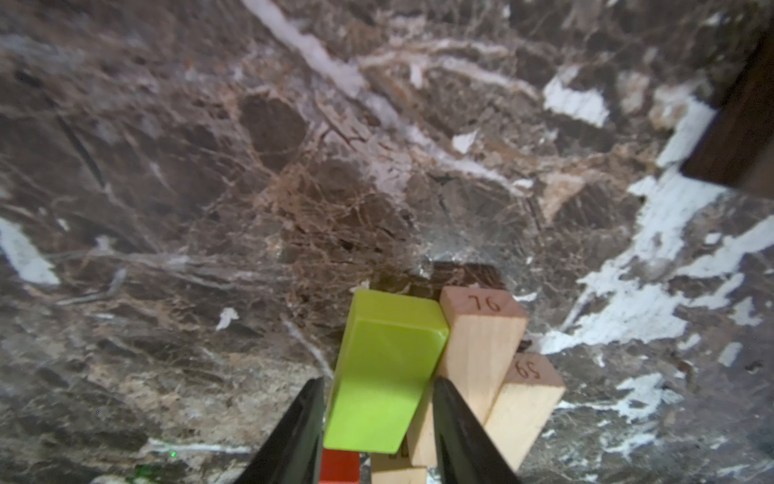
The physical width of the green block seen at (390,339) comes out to 1.2 inches.
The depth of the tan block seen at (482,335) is 3.4 inches.
